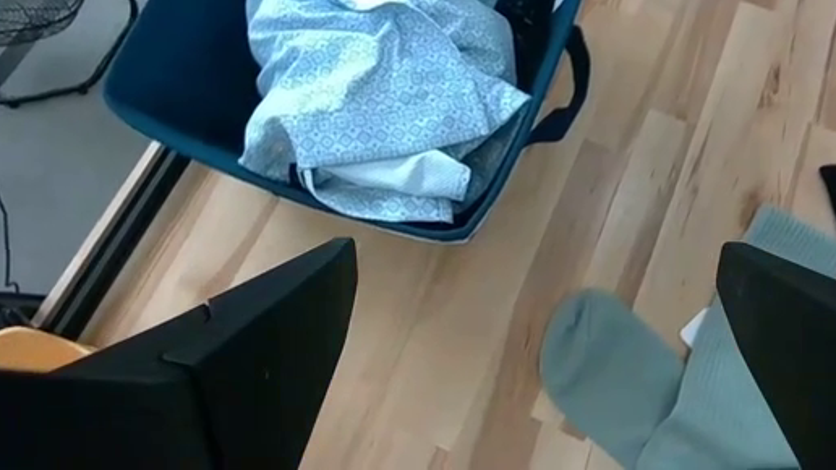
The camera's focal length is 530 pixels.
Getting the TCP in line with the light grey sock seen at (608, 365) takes 8.0 centimeters right and 21.7 centimeters down.
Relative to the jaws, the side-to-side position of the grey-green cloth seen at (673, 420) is 12.6 centimeters right.
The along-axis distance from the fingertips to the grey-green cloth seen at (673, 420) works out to 21.2 centimeters.
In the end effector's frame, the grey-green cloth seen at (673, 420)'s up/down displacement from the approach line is 24.7 centimeters down.
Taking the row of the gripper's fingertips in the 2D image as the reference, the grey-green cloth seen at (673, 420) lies below it.
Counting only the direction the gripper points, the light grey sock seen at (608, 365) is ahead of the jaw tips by 23.7 centimeters.
